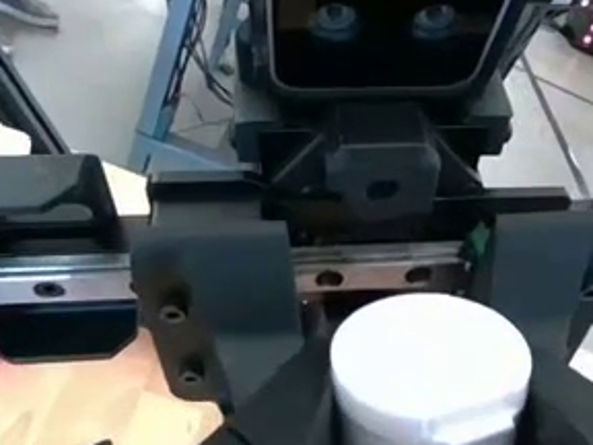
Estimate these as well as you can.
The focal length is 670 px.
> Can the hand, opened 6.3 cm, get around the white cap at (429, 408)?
yep
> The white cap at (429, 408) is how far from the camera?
Looks like 3.2 in.
